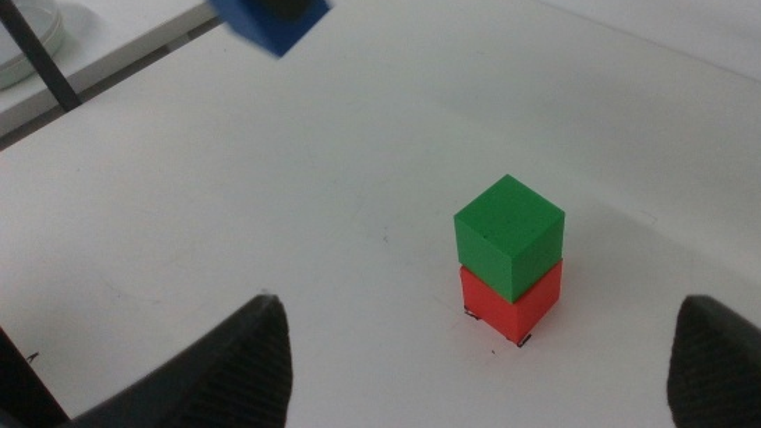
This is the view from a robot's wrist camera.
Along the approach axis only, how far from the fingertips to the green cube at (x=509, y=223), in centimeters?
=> About 25.2 centimeters
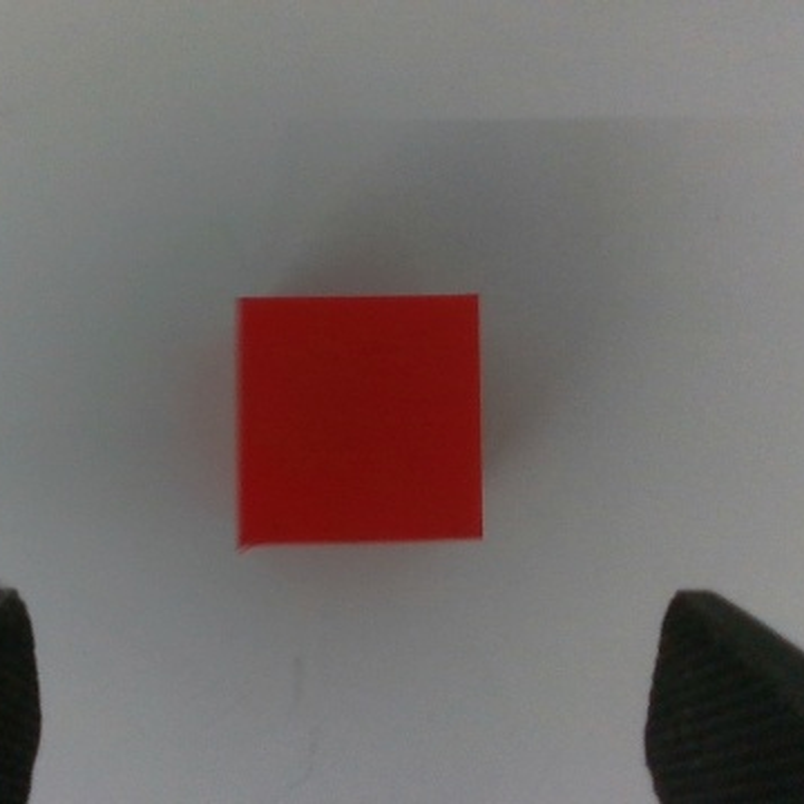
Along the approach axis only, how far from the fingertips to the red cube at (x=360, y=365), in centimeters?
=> About 9.9 centimeters
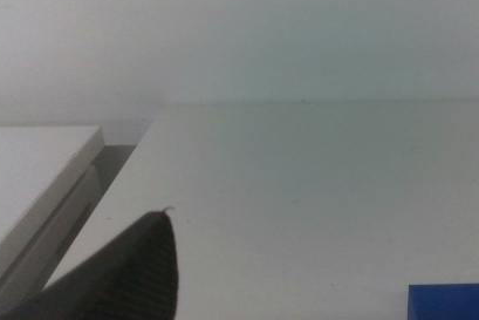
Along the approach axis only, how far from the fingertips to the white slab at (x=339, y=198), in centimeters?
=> About 31.0 centimeters
